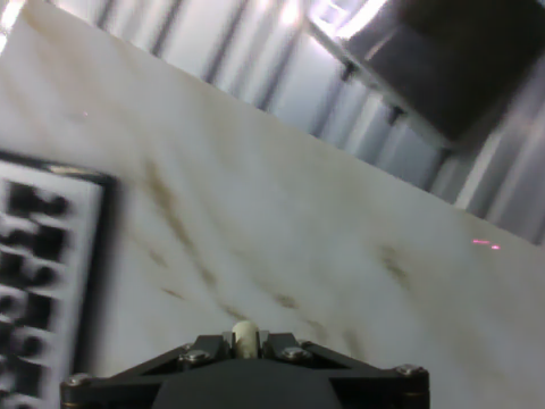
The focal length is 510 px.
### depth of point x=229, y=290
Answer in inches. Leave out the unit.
13.7

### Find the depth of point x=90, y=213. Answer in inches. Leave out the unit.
13.0

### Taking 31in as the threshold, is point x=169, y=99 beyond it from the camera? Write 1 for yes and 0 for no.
0

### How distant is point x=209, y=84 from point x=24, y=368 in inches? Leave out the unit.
8.8

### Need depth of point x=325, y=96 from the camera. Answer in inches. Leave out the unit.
13.6

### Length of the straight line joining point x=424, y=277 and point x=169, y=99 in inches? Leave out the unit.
8.2

